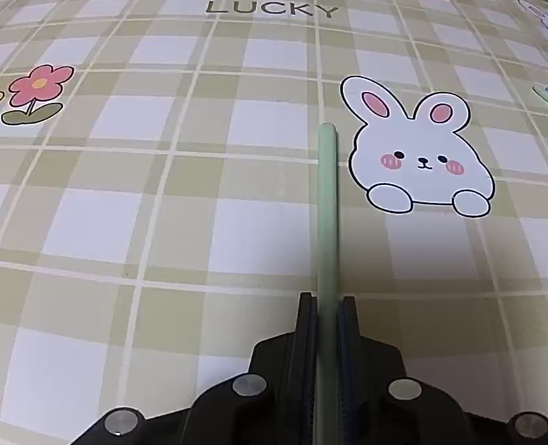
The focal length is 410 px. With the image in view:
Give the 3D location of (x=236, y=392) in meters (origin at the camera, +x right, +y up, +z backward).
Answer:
(-0.008, -0.035, -0.081)

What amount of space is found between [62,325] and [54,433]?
0.122 ft

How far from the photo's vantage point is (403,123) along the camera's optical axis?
19.4 centimetres

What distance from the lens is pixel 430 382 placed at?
12.0 centimetres

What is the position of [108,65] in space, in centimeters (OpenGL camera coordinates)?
(-9.6, 8.7, -21.0)

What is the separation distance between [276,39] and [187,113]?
0.085m

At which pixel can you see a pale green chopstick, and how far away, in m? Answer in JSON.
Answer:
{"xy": [327, 212], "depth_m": 0.158}

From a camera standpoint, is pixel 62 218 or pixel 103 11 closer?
pixel 62 218

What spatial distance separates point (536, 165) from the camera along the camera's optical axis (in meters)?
0.185

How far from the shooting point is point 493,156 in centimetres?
18.6

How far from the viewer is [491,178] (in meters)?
0.176

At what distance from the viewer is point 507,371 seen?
121mm

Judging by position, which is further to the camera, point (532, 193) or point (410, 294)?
point (532, 193)

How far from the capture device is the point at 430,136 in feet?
0.624

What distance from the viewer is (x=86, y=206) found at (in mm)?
154

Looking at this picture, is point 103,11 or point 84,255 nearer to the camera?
point 84,255

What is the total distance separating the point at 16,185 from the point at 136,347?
9.5cm

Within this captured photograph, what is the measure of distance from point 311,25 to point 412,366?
216 millimetres
